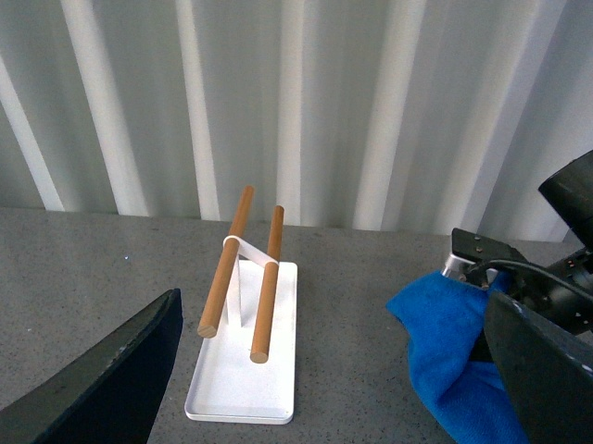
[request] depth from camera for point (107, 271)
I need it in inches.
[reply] 21.4
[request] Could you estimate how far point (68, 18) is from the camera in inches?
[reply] 19.6
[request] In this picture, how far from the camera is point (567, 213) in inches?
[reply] 10.0
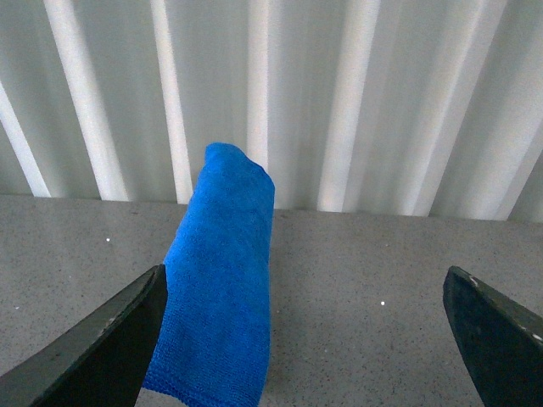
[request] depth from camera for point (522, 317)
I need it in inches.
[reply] 3.0
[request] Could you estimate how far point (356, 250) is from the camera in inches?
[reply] 22.4
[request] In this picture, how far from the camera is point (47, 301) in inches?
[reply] 17.5
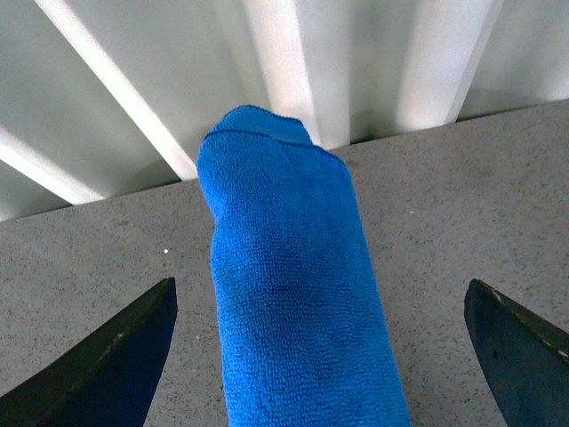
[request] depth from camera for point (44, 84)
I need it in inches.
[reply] 13.1
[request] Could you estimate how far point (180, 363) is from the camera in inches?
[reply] 13.2
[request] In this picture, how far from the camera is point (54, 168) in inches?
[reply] 15.0
